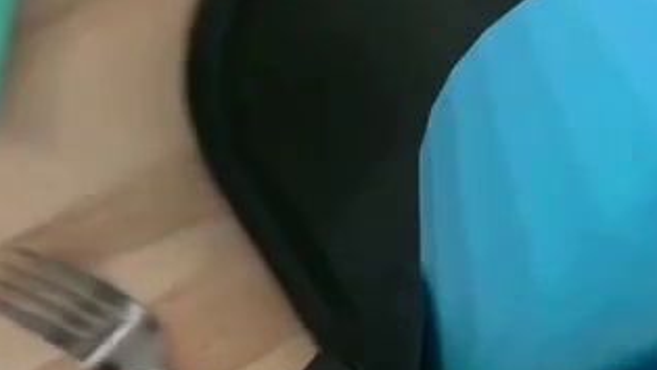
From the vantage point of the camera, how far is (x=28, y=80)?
219mm

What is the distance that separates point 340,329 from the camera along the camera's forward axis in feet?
0.872

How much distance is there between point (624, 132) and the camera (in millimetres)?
83

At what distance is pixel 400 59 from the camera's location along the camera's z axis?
0.809 feet

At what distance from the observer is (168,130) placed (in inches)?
9.21

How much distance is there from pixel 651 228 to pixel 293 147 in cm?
18.2

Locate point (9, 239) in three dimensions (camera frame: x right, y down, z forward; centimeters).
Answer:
(-10.5, 1.8, 23.0)

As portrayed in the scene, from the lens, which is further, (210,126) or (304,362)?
(304,362)

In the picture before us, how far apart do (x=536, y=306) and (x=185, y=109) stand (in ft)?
0.591

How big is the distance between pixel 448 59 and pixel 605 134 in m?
0.172

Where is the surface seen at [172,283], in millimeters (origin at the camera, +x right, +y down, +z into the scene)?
(-56, 35, 248)

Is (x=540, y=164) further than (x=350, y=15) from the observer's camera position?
No

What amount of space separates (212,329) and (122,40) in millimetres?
109

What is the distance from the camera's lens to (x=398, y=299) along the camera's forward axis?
9.0 cm

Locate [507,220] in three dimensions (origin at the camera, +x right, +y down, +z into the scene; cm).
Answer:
(2.3, 0.4, 8.5)

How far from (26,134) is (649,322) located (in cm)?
20.7

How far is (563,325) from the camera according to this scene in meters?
0.068

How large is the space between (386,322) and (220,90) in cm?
15.8

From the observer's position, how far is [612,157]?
0.265ft

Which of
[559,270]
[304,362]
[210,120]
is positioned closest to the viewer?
[559,270]

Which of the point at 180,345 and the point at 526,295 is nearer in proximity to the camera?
the point at 526,295

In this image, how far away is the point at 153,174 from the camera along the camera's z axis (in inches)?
9.31

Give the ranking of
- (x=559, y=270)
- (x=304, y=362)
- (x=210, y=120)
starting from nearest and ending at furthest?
(x=559, y=270)
(x=210, y=120)
(x=304, y=362)
